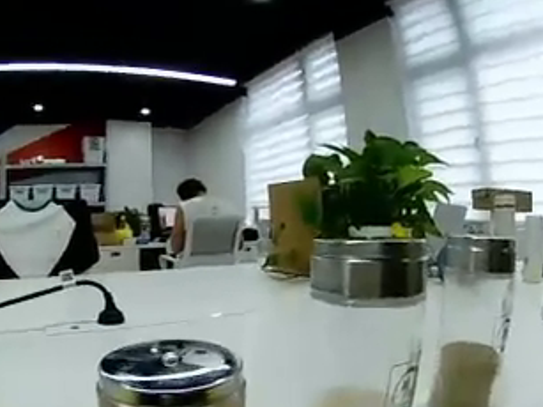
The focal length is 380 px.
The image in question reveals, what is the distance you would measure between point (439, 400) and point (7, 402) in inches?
12.31

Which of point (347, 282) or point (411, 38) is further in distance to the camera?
point (411, 38)

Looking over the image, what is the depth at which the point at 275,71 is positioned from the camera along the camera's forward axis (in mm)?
4040

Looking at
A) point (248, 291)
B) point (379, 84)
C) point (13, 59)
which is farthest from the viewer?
point (13, 59)

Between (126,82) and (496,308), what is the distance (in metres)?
5.009

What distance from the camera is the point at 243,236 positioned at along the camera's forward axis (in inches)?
115.65

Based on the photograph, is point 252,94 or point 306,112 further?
point 252,94

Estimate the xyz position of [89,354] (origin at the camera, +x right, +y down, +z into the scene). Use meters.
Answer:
(-0.181, 0.152, 0.321)

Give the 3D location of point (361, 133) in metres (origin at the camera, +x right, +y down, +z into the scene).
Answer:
(0.753, -0.577, 2.969)

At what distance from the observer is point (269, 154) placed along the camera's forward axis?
4.112 meters

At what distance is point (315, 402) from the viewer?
14.5 cm

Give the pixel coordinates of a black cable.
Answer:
(108, 314)

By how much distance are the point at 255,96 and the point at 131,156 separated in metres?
1.989

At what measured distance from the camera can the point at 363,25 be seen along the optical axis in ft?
9.392

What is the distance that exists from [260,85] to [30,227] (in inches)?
141.65

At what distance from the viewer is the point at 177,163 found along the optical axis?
5.539 meters

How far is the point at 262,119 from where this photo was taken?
4245mm

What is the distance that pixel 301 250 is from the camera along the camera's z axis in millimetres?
951
